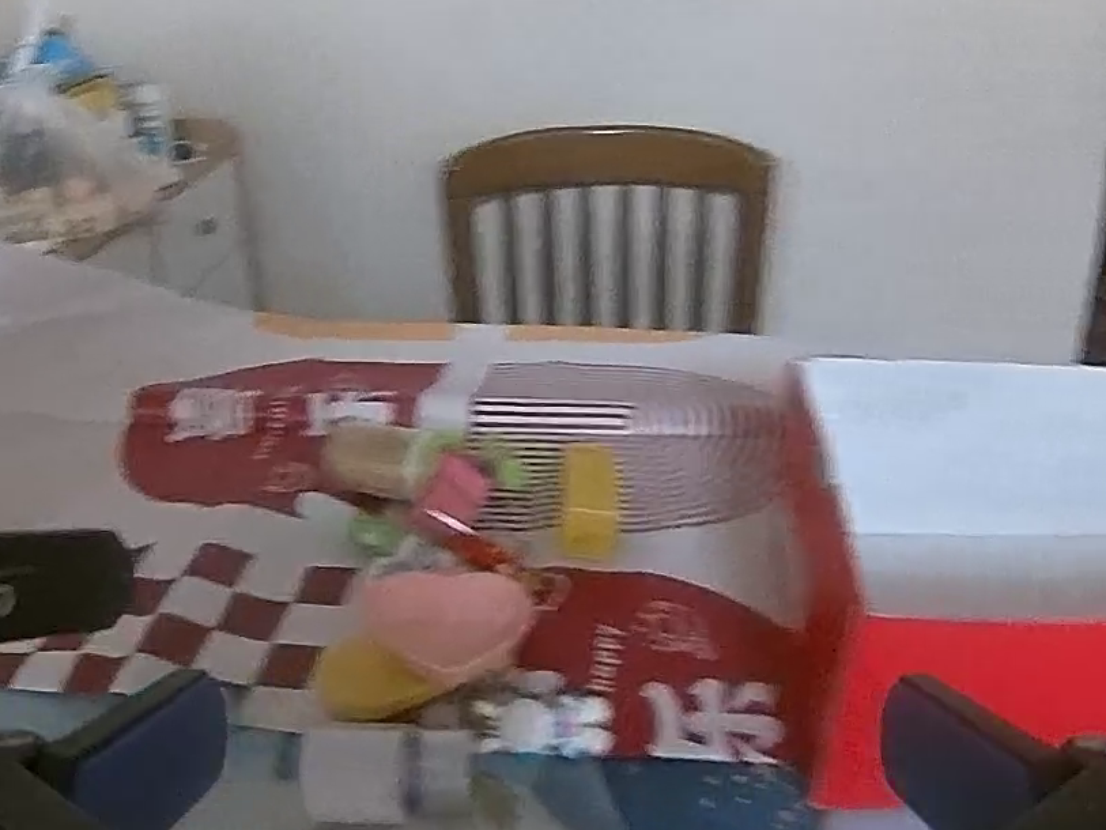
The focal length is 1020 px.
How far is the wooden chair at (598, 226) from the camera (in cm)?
139.5
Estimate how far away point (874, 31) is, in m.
1.252
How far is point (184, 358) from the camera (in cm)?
78.0
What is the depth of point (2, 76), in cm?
104.9
